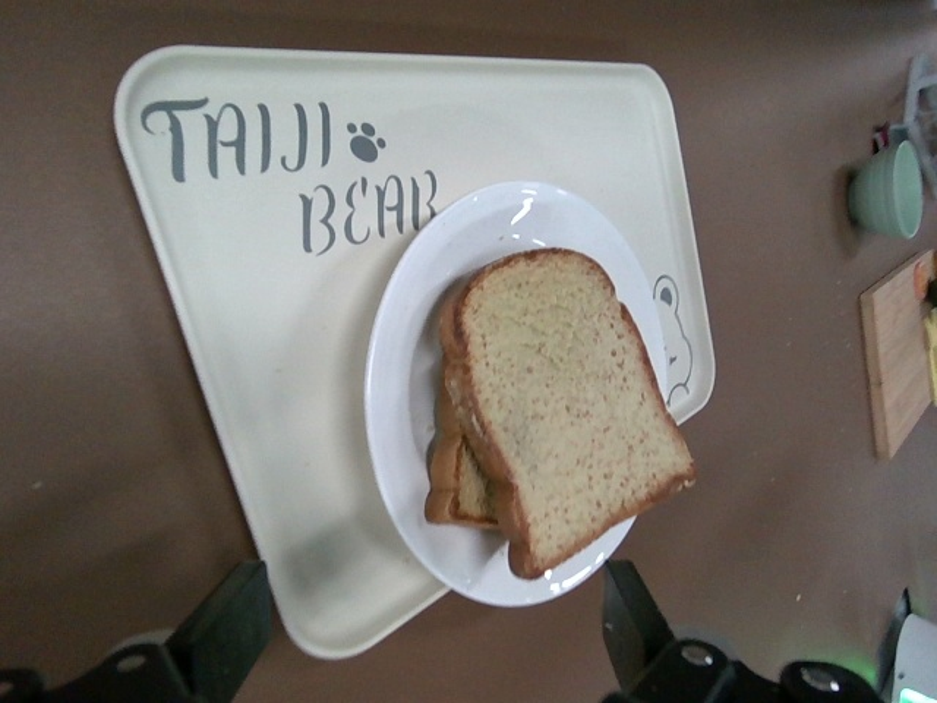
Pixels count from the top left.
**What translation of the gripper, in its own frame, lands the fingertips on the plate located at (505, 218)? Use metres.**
right: 0.028 metres, then up: 0.125 metres, then forward: 0.156 metres

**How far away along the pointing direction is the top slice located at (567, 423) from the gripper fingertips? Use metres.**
0.107 metres

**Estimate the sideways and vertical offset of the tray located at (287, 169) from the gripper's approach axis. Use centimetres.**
left: 7.2 centimetres, then up: 13.8 centimetres

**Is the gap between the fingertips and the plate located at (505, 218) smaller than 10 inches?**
yes

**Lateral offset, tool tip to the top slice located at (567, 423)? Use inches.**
right: 2.2 inches

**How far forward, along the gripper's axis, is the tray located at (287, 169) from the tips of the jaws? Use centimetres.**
9.9 centimetres

